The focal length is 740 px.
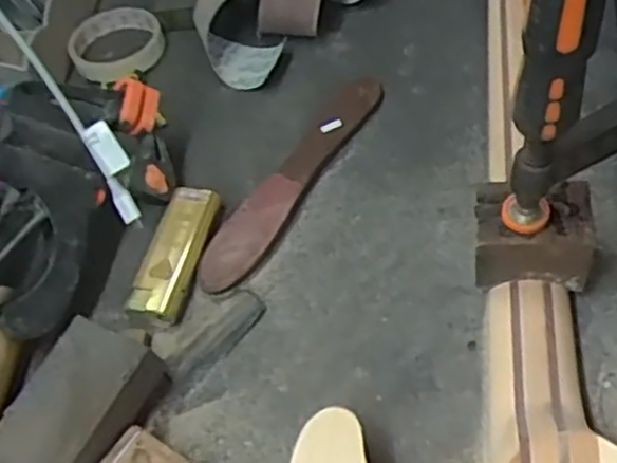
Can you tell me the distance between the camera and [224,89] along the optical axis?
64.7 cm

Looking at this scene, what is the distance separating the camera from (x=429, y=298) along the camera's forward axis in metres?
0.511

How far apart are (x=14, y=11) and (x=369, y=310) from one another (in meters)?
0.412

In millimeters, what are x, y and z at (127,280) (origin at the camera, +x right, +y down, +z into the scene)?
(-133, 36, 549)

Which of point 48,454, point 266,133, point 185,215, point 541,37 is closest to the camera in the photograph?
point 541,37

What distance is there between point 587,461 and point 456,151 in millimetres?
263

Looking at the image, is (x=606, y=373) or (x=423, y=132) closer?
(x=606, y=373)

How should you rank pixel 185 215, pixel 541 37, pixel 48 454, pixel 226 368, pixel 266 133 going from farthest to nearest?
pixel 266 133 → pixel 185 215 → pixel 226 368 → pixel 48 454 → pixel 541 37

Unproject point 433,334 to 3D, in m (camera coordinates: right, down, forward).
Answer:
(0.084, 0.069, 0.496)

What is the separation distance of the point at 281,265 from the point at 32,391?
185mm

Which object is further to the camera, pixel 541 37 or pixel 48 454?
pixel 48 454

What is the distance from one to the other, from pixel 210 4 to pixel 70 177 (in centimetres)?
22.7

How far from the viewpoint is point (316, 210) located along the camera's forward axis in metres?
0.566

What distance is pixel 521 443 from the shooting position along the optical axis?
0.408m

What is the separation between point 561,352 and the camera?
45.3 centimetres

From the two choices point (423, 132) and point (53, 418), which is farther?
point (423, 132)

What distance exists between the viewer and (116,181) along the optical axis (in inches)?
17.36

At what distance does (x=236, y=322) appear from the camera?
0.515m

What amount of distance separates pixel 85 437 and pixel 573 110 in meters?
0.331

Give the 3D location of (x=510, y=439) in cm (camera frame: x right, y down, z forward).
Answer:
(11.3, 11.6, 41.3)

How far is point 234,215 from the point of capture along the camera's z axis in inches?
22.22

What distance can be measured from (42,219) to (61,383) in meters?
0.113

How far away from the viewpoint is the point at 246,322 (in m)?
0.515
